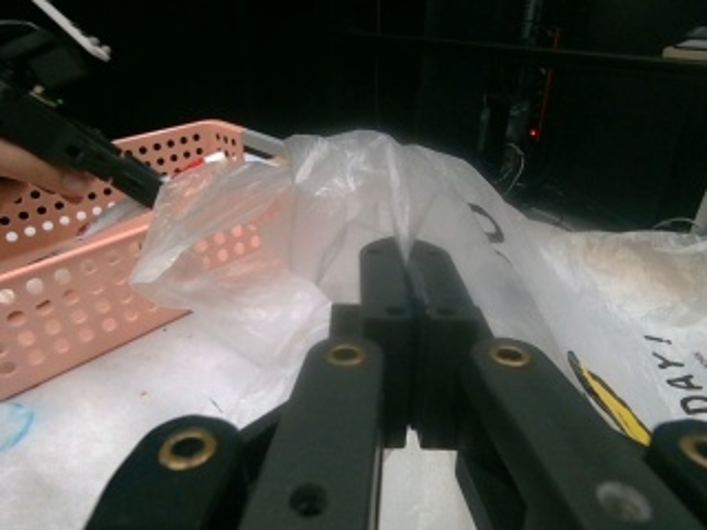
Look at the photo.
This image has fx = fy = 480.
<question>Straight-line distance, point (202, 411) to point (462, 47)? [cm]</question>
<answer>approximately 114.7 cm</answer>
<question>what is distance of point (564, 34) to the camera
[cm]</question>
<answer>approximately 181.9 cm</answer>
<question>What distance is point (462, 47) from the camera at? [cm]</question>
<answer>approximately 117.5 cm</answer>
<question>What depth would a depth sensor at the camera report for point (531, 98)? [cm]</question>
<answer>approximately 188.2 cm</answer>
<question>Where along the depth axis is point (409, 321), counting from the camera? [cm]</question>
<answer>approximately 8.2 cm</answer>
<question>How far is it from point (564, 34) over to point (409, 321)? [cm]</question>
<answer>approximately 211.2 cm</answer>
